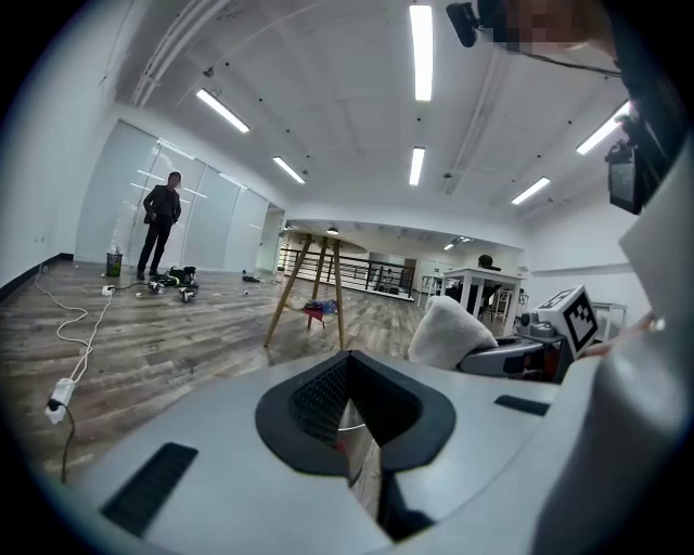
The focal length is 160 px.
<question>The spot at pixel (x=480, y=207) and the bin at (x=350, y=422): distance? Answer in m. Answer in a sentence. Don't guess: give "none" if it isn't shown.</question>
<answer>From the spot at pixel (x=480, y=207) to the bin at (x=350, y=422) it is 5.98 metres.</answer>
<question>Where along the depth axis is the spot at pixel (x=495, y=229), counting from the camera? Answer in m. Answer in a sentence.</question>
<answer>The z-distance from the camera to the spot at pixel (x=495, y=229) is 3.86 metres.</answer>
